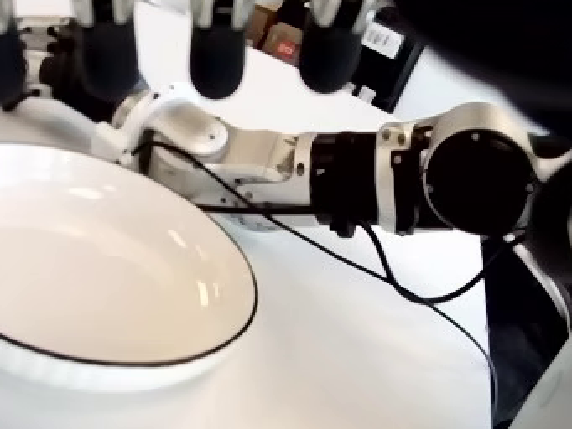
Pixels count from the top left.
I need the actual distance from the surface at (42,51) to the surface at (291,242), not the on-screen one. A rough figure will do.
It's about 9 in.

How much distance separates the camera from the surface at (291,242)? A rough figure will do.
I'd say 21 in.

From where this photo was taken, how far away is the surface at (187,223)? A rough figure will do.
16 in or so.

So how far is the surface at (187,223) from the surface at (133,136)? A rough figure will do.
Somewhere around 3 in.

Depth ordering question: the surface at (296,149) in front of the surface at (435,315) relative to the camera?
yes

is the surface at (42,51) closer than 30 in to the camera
yes

